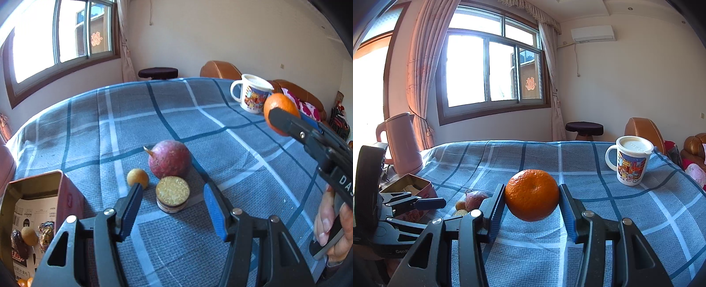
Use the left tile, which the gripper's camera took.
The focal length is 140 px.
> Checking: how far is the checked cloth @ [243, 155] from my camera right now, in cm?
The depth is 20 centimetres.
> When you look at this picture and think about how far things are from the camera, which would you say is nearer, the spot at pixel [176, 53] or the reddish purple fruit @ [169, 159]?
The reddish purple fruit @ [169, 159] is closer to the camera.
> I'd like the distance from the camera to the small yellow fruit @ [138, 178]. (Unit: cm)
Looks like 15 centimetres.
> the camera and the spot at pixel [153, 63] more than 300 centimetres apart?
no
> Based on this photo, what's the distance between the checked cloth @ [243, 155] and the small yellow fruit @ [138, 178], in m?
Close to 0.17 metres.
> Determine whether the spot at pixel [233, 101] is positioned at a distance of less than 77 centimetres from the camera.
yes
